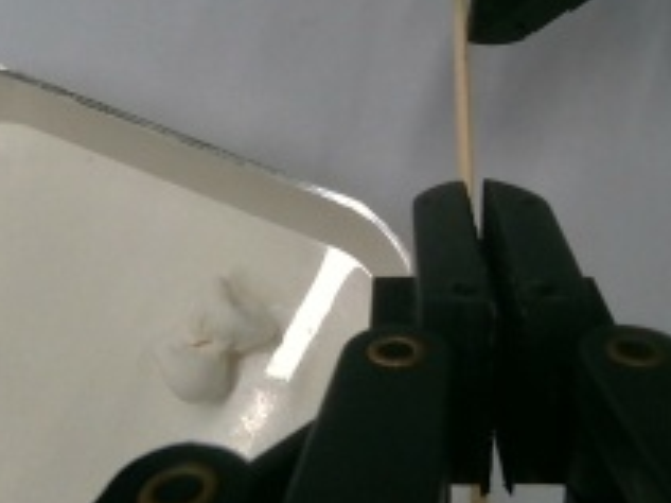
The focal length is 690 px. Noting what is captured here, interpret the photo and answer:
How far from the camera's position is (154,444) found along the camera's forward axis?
16.7cm

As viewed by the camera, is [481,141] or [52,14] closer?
[481,141]

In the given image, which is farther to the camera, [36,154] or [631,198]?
[36,154]

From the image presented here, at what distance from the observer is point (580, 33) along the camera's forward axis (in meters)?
0.180

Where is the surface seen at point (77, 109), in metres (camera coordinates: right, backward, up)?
(-0.063, -0.175, 0.035)

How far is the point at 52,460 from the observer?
0.555 ft

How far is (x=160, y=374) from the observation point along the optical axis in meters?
0.171

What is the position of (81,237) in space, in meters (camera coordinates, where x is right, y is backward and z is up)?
(-0.064, -0.182, 0.004)

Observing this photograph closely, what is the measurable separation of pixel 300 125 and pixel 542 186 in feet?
0.215

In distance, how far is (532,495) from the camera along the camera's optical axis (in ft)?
0.506

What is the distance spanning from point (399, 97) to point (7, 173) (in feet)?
0.344

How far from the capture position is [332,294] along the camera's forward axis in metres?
0.170

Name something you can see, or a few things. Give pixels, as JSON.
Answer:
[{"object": "thin wooden skewer", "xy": [462, 58]}]

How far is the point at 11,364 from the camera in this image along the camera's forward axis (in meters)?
0.176

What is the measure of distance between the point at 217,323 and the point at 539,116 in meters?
0.096

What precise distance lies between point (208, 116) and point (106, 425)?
81 mm

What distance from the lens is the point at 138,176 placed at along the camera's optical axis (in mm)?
184
